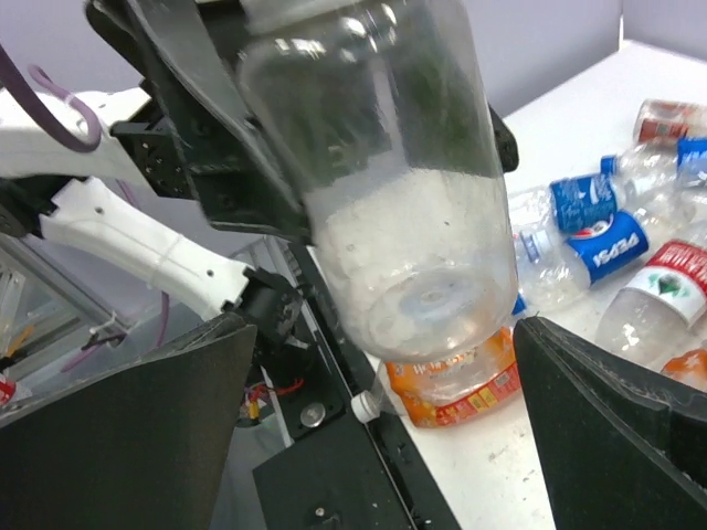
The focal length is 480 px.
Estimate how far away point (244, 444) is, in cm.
55.9
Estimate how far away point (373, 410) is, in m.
0.523
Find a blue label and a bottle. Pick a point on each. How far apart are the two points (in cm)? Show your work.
Blue label: at (607, 243), depth ≈ 52.3 cm
Bottle: at (662, 300), depth ≈ 45.5 cm
Offset across the image ≈ 6.2 cm
Depth offset = 52.3 - 45.5 = 6.8 cm
Straight-line distance = sqrt(offset across the image^2 + depth offset^2) = sqrt(6.2^2 + 6.8^2) = 9.2 cm
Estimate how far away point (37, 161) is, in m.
0.380
